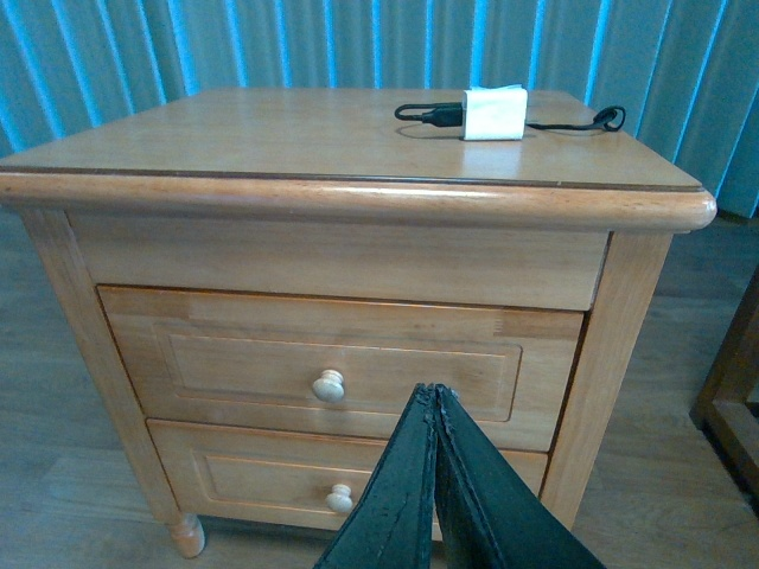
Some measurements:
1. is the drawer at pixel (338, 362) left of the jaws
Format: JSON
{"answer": true}
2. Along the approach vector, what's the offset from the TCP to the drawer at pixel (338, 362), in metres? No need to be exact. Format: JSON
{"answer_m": 0.22}
